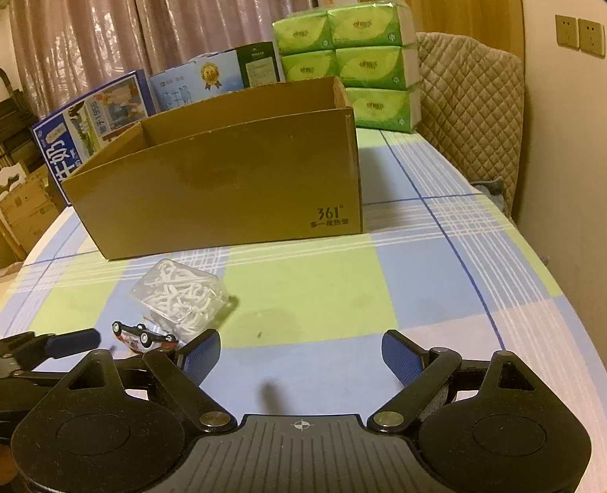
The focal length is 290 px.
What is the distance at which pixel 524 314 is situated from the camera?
18.2 cm

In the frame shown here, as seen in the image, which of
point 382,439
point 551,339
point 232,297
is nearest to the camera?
point 382,439

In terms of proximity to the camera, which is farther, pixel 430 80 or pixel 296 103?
pixel 430 80

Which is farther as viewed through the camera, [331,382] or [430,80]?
[430,80]

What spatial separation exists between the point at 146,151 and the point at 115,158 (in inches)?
7.10

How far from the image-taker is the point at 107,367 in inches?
2.61

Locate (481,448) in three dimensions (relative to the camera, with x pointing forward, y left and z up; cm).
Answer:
(4.0, -3.5, -3.9)

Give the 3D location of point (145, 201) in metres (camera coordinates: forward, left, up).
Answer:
(0.272, 0.162, 0.048)

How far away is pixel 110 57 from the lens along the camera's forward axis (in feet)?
3.625

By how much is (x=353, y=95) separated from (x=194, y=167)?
38.0 cm

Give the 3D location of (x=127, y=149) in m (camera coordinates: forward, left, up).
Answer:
(0.378, 0.268, 0.152)

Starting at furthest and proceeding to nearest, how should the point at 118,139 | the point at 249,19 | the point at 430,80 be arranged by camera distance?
the point at 249,19
the point at 430,80
the point at 118,139

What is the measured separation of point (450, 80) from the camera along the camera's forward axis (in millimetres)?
562

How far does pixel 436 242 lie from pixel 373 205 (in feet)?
0.297

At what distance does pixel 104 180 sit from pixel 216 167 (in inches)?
5.16

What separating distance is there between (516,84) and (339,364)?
819 millimetres

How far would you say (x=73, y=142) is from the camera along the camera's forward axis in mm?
462

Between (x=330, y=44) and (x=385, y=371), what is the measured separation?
53.0cm

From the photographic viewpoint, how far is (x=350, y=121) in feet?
0.717

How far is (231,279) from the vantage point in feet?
0.893

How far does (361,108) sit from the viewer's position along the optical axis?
1.667 feet

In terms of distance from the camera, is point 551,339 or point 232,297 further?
point 232,297

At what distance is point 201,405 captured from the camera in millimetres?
59
